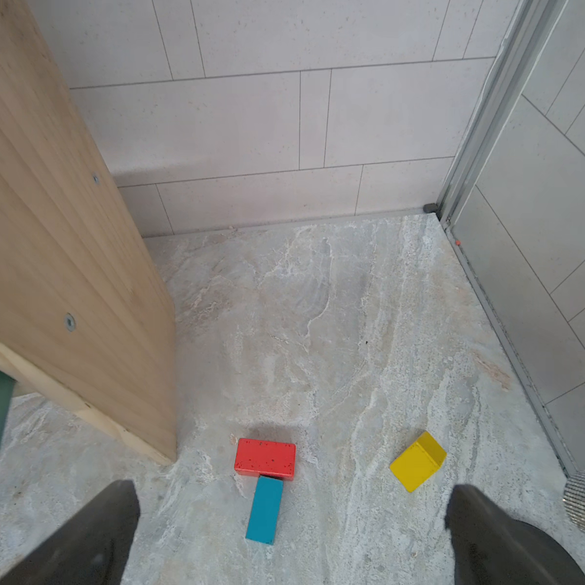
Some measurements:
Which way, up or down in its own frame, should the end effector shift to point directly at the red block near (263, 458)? Down.
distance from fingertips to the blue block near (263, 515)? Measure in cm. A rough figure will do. 24 centimeters.
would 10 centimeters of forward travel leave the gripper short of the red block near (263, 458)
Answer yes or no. Yes.
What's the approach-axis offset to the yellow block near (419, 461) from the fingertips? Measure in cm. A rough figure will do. 17 centimeters.
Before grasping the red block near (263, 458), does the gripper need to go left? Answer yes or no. Yes.
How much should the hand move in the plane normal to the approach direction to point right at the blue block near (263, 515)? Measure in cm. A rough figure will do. Left 3 centimeters and down 21 centimeters.
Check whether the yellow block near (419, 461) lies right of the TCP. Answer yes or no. Yes.
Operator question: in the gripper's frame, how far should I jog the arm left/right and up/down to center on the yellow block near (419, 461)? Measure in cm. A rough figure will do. Right 12 centimeters and down 19 centimeters.
